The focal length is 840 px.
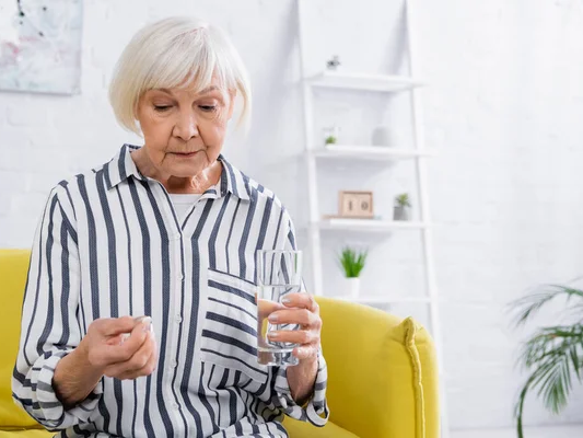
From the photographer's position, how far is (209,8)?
3351mm

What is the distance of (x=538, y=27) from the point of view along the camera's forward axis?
388 centimetres

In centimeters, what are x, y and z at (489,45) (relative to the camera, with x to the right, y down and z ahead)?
(90, -79, 381)

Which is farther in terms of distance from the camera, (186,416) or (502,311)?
(502,311)

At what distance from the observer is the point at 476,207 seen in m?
3.76

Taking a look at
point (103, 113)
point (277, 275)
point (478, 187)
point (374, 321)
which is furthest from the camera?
point (478, 187)

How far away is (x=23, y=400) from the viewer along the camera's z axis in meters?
1.30

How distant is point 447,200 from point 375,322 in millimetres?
2251

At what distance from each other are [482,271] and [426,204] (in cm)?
46

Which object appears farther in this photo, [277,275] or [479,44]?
[479,44]

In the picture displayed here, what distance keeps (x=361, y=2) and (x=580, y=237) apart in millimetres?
1484

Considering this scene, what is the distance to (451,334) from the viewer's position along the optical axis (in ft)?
12.1

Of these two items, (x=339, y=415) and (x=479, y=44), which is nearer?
(x=339, y=415)

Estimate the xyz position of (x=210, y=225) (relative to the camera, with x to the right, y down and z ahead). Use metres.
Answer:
(-0.15, 0.01, 1.51)

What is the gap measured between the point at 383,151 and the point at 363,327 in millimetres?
1918

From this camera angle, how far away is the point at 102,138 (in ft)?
10.4

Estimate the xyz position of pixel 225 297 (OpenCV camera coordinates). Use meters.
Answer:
(-0.12, 0.14, 1.47)

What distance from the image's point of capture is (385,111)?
365 centimetres

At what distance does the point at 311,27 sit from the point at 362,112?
418 millimetres

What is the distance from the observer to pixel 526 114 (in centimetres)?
385

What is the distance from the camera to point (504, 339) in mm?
3771

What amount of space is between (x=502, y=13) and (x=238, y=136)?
2530mm

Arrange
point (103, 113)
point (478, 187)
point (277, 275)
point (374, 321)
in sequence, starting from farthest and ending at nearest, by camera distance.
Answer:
point (478, 187)
point (103, 113)
point (374, 321)
point (277, 275)
